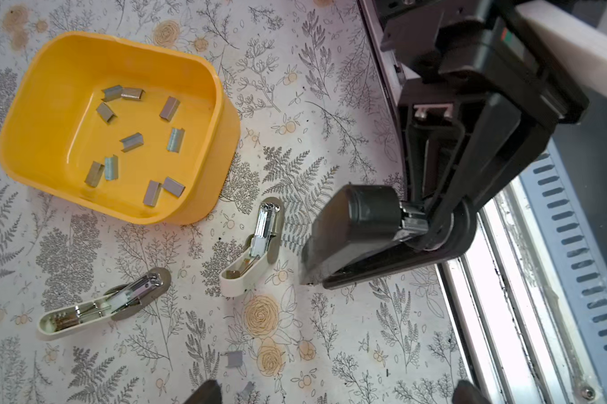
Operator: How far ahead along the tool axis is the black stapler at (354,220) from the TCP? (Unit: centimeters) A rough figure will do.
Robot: Close to 5 cm.
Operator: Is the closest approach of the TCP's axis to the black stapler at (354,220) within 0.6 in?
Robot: No
